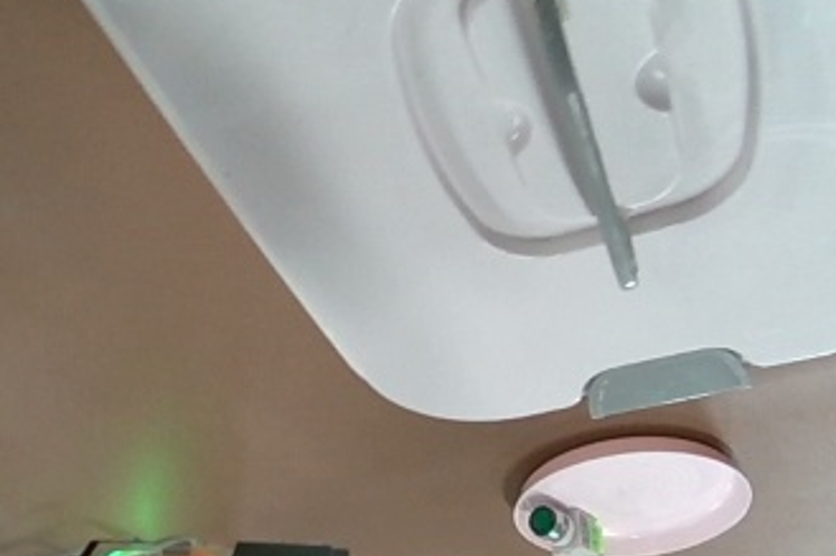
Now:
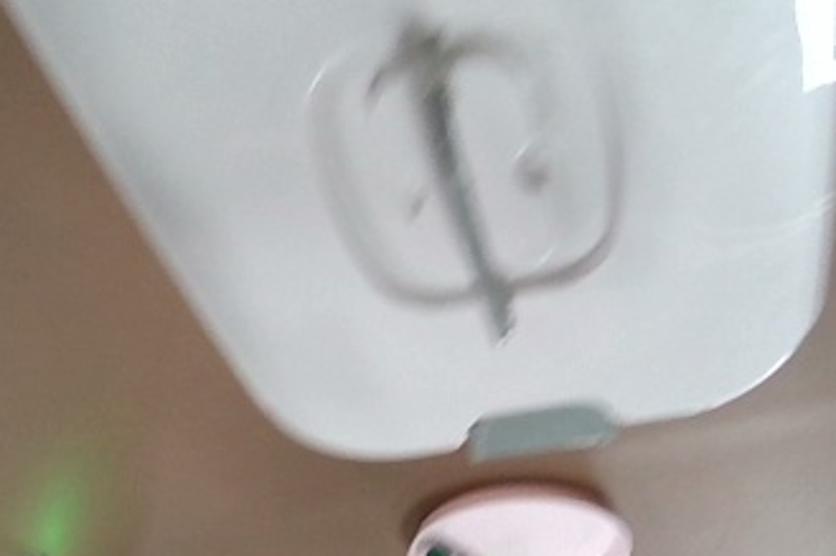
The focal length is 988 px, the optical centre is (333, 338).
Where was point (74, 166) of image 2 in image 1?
[137, 130]
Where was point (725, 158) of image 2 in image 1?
out of view
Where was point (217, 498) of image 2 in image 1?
[310, 468]
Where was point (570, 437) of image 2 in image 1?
[702, 390]
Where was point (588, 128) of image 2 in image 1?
[720, 30]
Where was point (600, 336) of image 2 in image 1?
[734, 272]
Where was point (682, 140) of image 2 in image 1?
[833, 35]
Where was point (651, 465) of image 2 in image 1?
[772, 407]
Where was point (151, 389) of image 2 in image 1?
[234, 360]
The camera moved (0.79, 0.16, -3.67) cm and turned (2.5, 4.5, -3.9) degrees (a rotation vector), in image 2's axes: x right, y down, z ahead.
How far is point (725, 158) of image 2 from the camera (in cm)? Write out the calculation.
Match in image 1: out of view, so can't triangulate
Depth by eye ≈ 32.8 cm
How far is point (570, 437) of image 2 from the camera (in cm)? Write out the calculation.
Match in image 1: (702, 390)
Lens distortion: small
Without the rotation = (702, 390) rotated by (-2.5, -4.5, 3.9) degrees = (611, 453)
Parallax in x = 611 − 570 = 41 px
Pixels from centre = 611 − 333 = 278 px
Depth = (focal length × move right − pixels from centre × move ahead) ÷ parallax = (988 × 0.79 − 278 × (-3.67)) ÷ 41 = (780.52 − (-1020.26)) ÷ 41 = 1800.78 ÷ 41 = 43.9 cm
